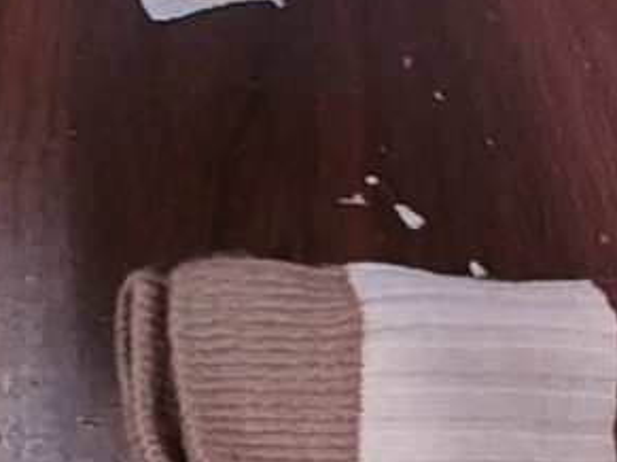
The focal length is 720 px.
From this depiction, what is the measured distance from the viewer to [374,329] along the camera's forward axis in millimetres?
109

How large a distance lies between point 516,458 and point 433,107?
0.070 metres

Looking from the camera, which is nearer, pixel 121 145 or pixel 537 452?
pixel 537 452

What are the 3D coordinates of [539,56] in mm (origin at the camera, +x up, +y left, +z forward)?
(38, -50, 148)

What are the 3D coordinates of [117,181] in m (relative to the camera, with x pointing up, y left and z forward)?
(0.009, 0.035, 0.127)

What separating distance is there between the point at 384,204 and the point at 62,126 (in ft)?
0.206

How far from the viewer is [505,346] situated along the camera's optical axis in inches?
4.33

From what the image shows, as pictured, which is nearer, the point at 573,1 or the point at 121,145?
the point at 121,145

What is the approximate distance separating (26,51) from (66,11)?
1.3 centimetres

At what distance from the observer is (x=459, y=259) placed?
125mm

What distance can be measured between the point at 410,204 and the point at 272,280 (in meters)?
0.032

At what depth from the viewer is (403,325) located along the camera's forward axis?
110 millimetres

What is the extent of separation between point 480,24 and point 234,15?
0.053 m

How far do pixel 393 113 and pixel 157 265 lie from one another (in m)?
0.054

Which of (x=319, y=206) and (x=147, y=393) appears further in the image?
(x=319, y=206)

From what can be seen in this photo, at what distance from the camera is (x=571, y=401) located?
4.21 inches

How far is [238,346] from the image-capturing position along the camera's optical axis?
0.348ft

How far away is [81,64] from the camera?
139 millimetres

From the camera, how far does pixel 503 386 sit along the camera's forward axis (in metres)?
0.107

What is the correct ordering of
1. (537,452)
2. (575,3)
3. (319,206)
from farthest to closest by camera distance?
(575,3) > (319,206) > (537,452)

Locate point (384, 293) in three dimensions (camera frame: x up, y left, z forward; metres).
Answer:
(-0.010, -0.012, 0.113)

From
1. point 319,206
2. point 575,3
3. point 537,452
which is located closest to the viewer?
point 537,452

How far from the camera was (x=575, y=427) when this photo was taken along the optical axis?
0.344ft
